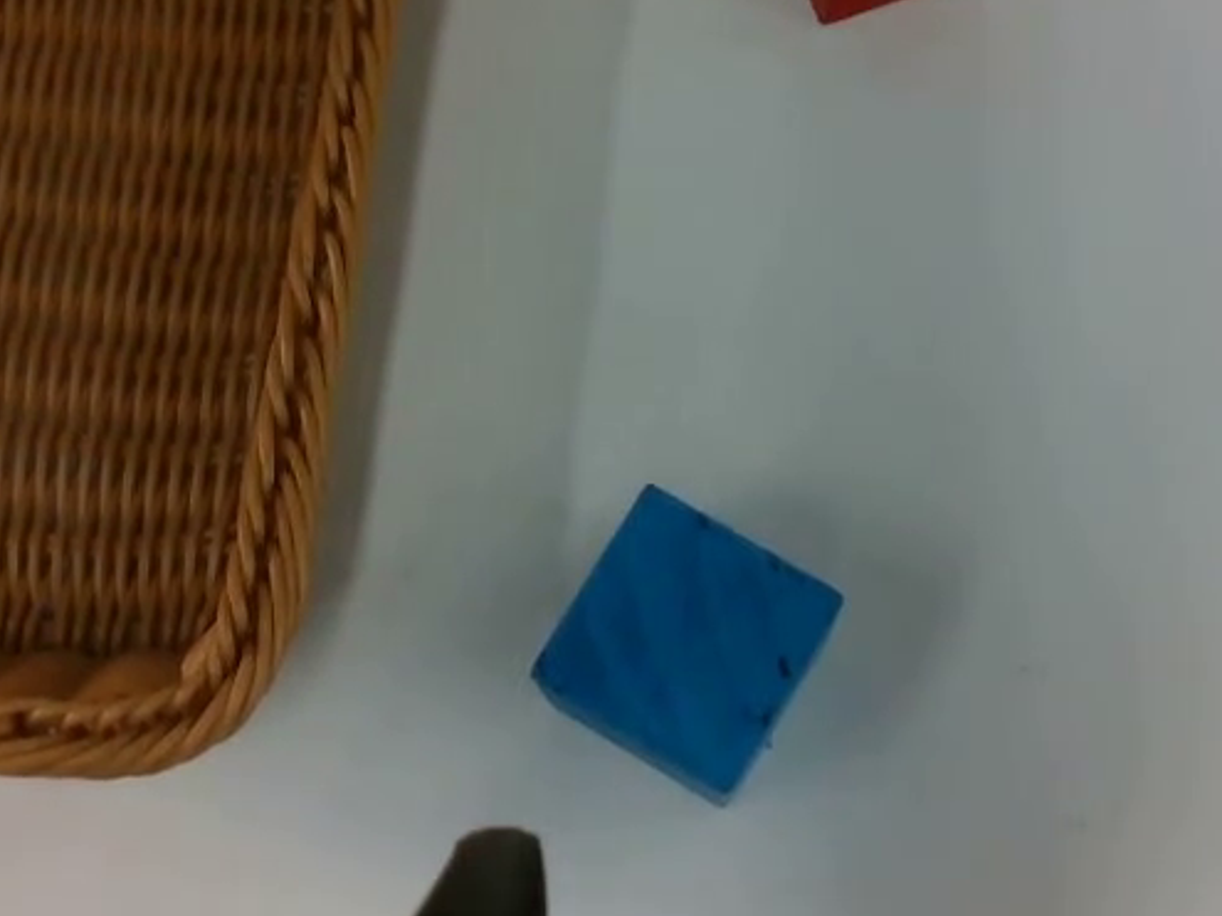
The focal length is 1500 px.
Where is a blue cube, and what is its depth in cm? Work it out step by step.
Location: (692, 640)
Endpoints: (624, 747), (749, 540)
Size in pixels = √((749 - 624)² + (747 - 540)²) = 242 px
Physical size ≈ 5.2 cm
Depth = focal length × physical size / size in pixels = 1500 × 5.2 / 242 = 32.2 cm
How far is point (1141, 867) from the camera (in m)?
0.347
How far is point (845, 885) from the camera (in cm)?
35.0
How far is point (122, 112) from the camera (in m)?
0.396
